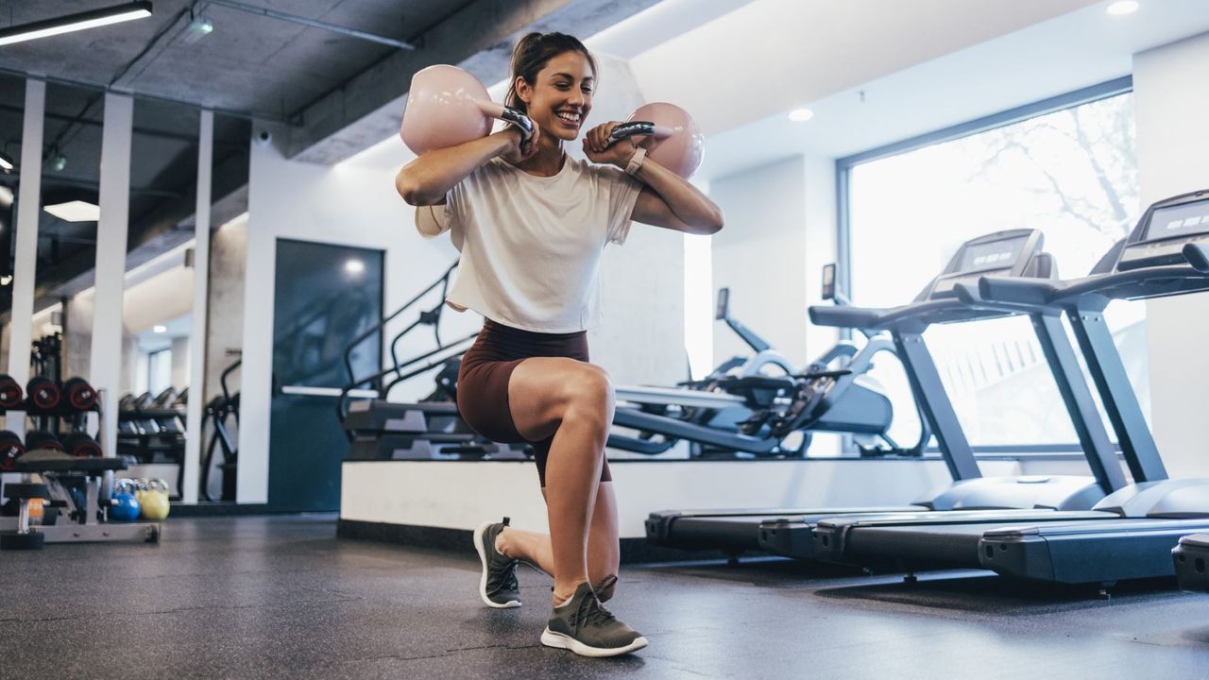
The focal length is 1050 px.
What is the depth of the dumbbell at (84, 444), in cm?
572.7
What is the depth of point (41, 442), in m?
5.562
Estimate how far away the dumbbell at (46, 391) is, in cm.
580.1
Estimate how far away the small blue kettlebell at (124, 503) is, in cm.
613.7
